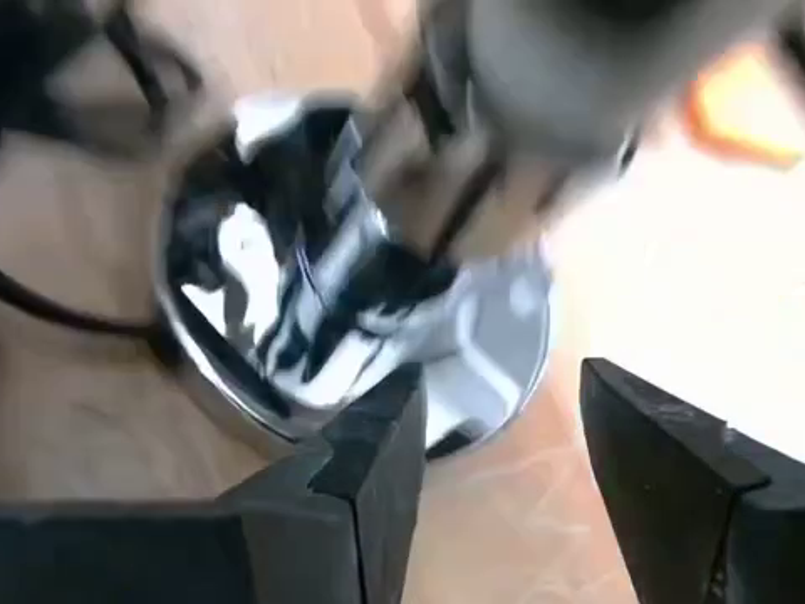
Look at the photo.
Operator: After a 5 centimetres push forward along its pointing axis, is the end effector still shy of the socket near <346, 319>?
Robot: No.
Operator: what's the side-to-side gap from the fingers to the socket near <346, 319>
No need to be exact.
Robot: Left: 4 centimetres.
